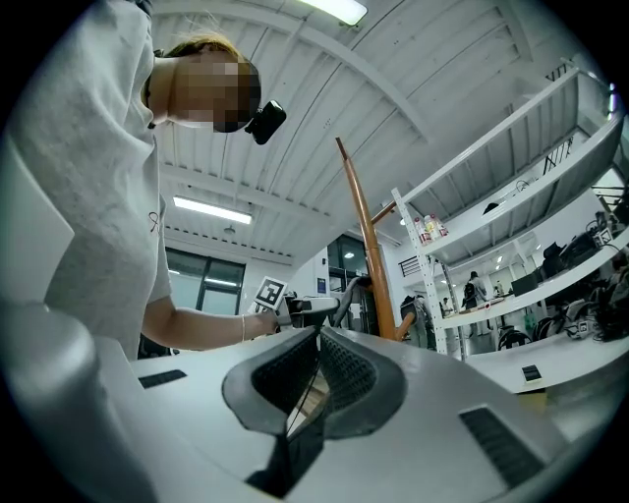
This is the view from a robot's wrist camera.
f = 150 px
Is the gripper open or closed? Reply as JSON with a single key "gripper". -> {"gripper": "open"}
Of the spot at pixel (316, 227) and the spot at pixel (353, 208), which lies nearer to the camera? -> spot at pixel (353, 208)
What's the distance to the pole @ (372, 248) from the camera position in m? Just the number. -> 0.32
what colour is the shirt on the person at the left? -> The shirt is light grey.
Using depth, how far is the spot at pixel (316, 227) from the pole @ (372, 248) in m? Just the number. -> 2.67
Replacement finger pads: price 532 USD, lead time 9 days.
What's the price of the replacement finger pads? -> 532 USD
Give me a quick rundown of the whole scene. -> Fisheye view of an indoor workspace with a white beamed ceiling and strip lights, with gripper jaws in the foreground. A person with a device strapped to their head stands on the left, near a tall wooden post with pegs. White shelving holding various items runs along the right, with people further back.
